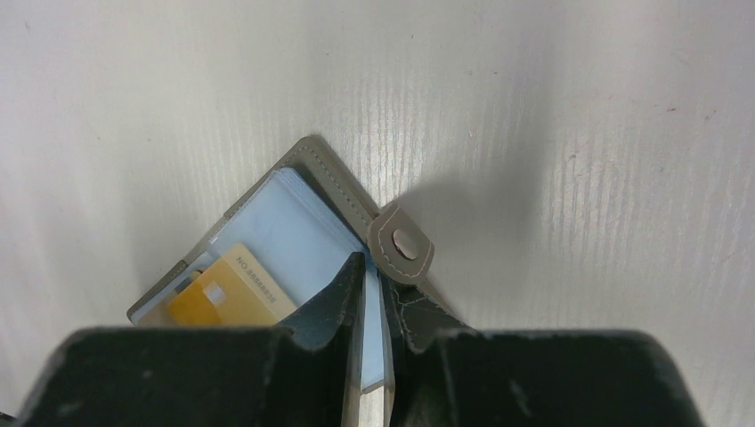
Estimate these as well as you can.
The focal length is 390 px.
### In top-left-origin pixel coordinates, is the y of the wallet at 305,218 minus the y of the tan-orange credit card at 234,295 negative or positive?
Negative.

### Suppose two grippers wait at opposite side edges of the image. Which one, right or left, has the shorter reach to the tan-orange credit card at 234,295?
Left.

### If I poke the tan-orange credit card at 234,295 on its left side, will it slide toward the centre of the photo?
Yes.

